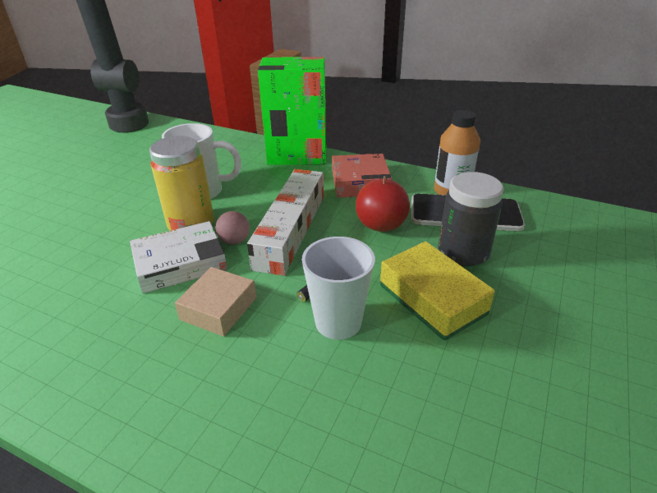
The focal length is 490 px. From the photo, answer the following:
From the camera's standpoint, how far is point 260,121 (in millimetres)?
2691

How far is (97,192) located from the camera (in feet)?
2.42

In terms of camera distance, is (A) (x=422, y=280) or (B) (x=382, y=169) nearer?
(A) (x=422, y=280)

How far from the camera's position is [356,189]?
70.9 cm

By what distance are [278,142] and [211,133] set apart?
0.13 metres

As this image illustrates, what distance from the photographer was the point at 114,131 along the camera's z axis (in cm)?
90.7

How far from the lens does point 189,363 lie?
1.566 feet

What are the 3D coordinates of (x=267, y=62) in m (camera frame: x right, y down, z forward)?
(-0.092, -0.275, 0.730)

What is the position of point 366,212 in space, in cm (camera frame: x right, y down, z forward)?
(4.8, -4.3, 61.4)

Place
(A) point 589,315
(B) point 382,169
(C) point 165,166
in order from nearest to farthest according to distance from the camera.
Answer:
(A) point 589,315
(C) point 165,166
(B) point 382,169

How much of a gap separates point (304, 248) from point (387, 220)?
4.36 inches

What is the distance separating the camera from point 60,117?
38.14 inches

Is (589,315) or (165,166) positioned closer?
(589,315)

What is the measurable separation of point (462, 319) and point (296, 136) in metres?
0.41

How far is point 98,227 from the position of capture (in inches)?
26.18

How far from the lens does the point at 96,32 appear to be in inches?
31.68

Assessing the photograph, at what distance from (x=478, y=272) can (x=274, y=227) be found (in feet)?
0.82

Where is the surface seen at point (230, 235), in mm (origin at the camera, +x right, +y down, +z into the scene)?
(-122, -14, 603)

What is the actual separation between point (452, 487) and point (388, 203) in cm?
33.1

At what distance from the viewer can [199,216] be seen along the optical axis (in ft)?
2.07

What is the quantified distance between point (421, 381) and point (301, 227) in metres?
0.26

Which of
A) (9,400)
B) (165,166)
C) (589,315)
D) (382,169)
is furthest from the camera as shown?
(382,169)
